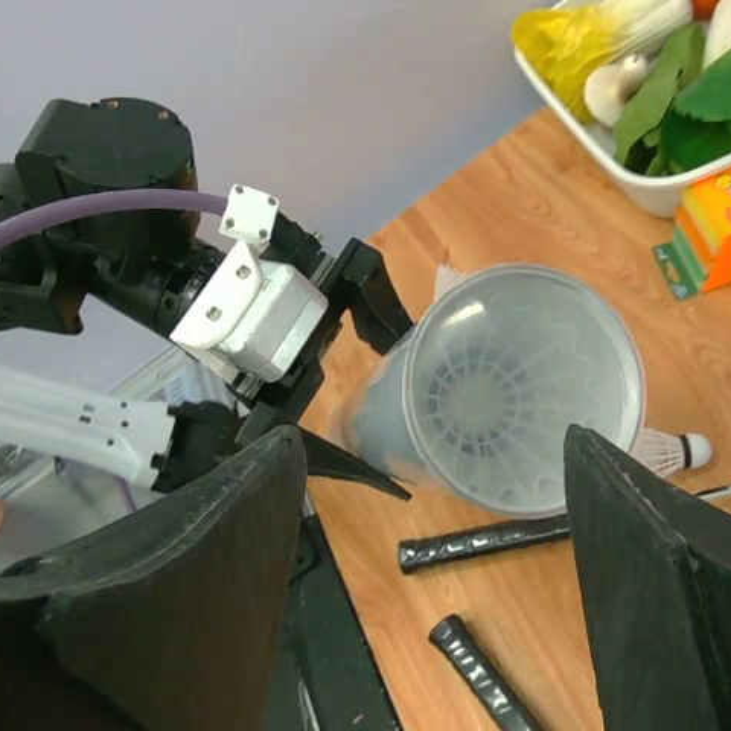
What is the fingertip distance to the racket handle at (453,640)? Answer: Around 398 millimeters to the racket handle at (453,640).
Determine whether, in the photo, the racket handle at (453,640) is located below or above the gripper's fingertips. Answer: The racket handle at (453,640) appears below the gripper's fingertips in the photo.
